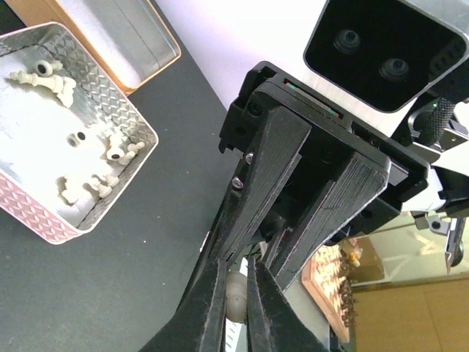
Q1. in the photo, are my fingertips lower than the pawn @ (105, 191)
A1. yes

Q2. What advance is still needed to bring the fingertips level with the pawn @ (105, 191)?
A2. 21.3 centimetres

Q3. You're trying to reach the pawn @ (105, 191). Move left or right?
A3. left

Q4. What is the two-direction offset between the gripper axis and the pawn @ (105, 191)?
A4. left: 15.2 centimetres; down: 8.3 centimetres

